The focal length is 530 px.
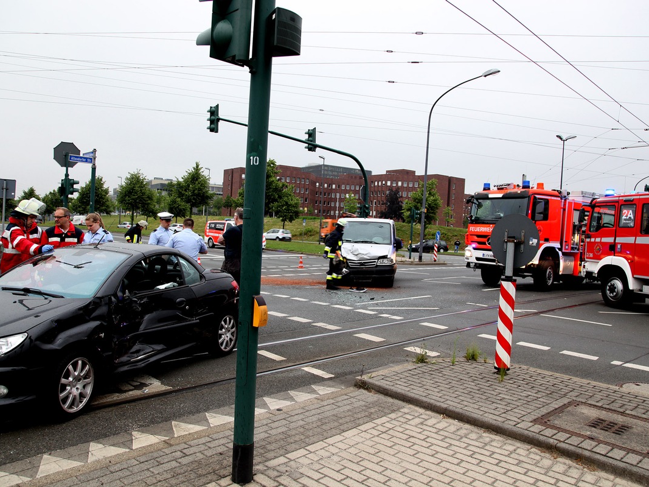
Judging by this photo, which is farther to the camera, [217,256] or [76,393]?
[217,256]

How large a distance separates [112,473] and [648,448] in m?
3.99

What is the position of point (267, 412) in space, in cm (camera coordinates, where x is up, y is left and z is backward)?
(-154, 52, -482)

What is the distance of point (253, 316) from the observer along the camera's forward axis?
328 centimetres

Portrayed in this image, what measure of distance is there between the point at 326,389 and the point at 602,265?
1127cm

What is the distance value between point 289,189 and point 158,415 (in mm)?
52431

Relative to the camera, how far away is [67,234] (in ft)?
26.2

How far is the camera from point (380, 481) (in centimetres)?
351

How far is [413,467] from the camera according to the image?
12.3ft

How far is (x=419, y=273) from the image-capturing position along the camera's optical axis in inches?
934

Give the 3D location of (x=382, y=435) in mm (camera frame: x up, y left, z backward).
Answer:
(-1568, -476, -4325)

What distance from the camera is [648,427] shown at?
184 inches

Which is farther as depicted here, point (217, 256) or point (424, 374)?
point (217, 256)

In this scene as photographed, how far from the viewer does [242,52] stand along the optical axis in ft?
10.4

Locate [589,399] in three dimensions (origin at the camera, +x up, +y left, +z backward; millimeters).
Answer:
(-1576, -2688, -5406)

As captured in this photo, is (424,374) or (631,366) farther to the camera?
(631,366)

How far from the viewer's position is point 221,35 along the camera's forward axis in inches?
126

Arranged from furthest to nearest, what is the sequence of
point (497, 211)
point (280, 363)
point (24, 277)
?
point (497, 211) → point (280, 363) → point (24, 277)

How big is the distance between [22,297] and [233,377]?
2322 millimetres

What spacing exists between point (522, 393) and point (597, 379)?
190 cm

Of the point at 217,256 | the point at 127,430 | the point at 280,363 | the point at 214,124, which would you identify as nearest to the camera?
the point at 127,430

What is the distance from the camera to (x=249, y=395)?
3354 mm

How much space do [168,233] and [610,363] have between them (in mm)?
7836
